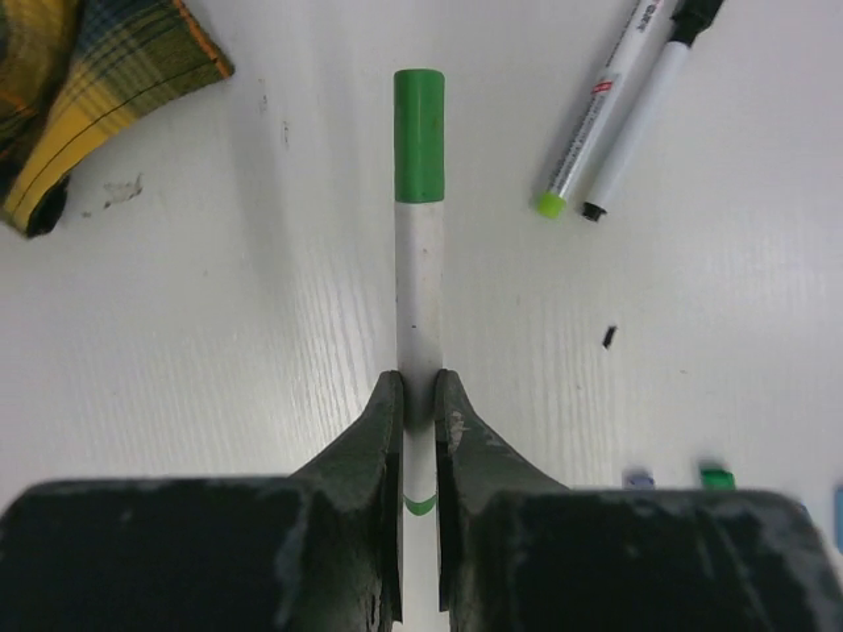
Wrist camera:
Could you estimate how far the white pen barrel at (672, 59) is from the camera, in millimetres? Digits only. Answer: 190
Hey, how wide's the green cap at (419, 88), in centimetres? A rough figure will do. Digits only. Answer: 1
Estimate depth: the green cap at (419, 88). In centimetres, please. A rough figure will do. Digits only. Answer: 12
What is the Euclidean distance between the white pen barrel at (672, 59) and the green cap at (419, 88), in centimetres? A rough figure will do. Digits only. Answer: 13
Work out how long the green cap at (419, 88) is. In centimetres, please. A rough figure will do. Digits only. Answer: 3
